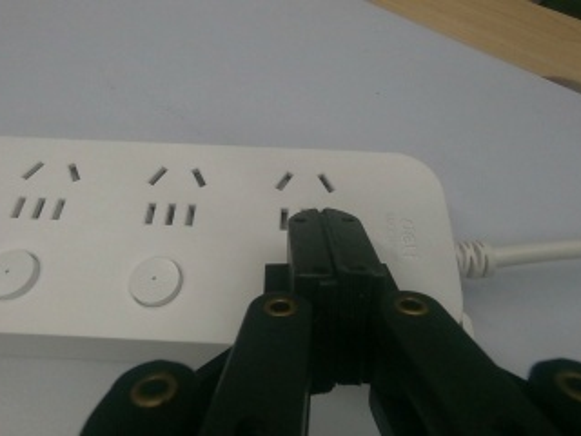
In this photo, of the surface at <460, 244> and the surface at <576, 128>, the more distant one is the surface at <576, 128>.
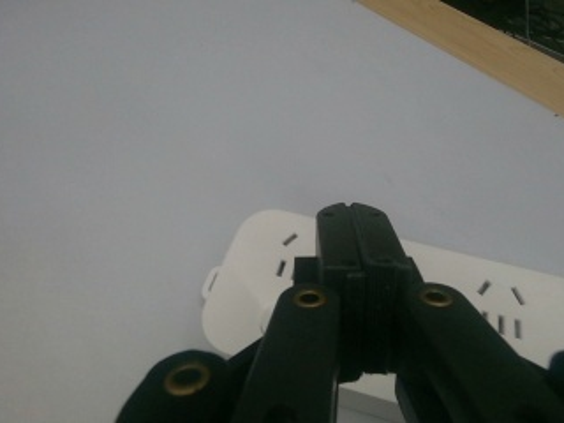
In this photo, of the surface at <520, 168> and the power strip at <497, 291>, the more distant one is the surface at <520, 168>.
